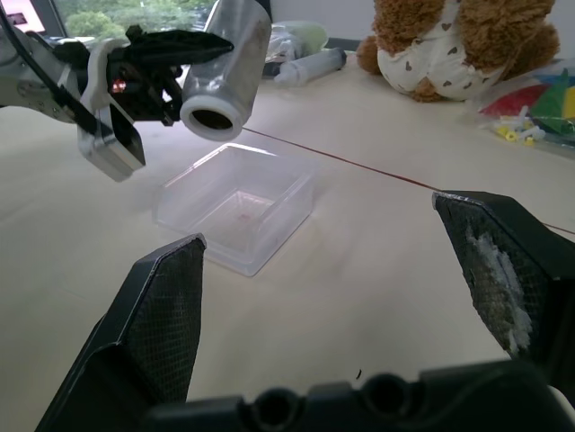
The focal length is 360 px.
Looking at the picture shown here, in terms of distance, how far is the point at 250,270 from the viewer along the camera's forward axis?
0.233m

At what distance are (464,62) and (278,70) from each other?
26.7cm

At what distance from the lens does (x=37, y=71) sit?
22.8 centimetres

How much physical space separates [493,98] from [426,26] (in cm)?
11.0

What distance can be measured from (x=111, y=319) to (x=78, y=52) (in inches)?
10.30

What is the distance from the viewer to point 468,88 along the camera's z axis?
16.34 inches

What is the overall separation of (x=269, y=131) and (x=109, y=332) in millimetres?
365

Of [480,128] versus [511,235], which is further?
[480,128]

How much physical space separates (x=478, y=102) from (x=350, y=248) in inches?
11.46

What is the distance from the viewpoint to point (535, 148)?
1.173 ft

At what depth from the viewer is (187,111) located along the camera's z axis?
0.814 ft

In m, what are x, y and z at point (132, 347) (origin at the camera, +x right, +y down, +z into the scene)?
(-0.026, 0.023, 0.061)

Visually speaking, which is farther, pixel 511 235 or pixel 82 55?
pixel 82 55

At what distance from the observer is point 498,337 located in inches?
2.85

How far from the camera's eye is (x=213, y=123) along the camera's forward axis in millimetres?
269

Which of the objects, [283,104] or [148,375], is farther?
[283,104]

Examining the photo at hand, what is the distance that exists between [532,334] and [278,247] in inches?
7.70

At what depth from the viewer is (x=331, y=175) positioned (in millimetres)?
324

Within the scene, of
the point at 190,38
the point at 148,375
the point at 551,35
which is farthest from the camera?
the point at 551,35

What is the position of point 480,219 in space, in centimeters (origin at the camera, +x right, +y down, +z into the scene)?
(4.2, 0.1, 7.6)

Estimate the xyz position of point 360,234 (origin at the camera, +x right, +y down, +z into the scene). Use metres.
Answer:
(0.057, 0.014, 0.262)

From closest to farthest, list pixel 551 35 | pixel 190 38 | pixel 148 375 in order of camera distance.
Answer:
pixel 148 375 < pixel 190 38 < pixel 551 35

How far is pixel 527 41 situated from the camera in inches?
14.02
